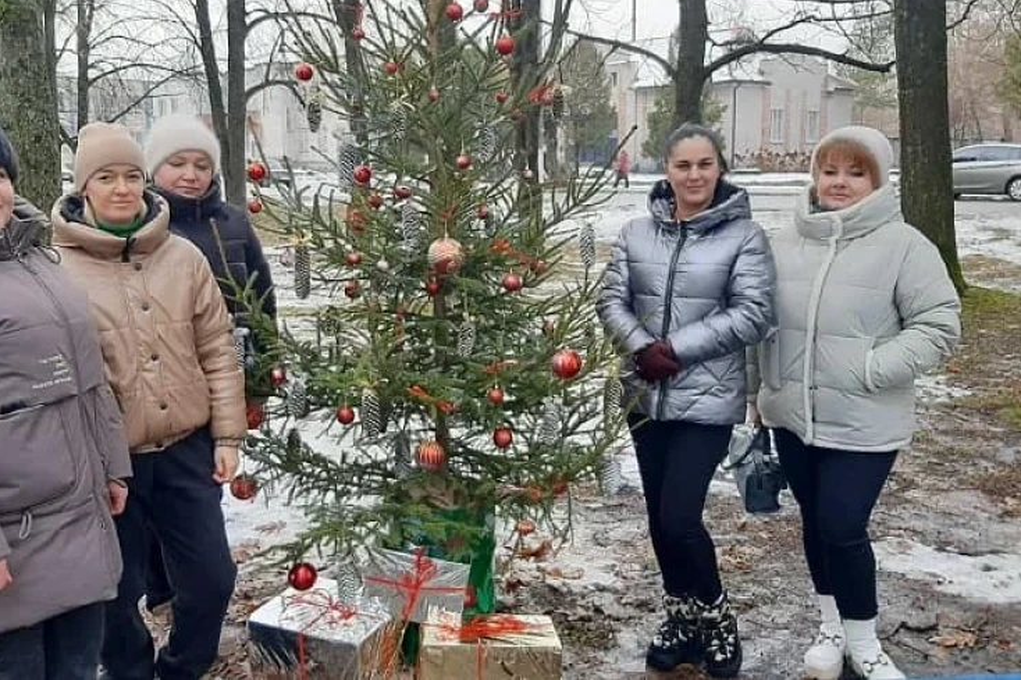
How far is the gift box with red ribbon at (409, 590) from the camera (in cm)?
346.5
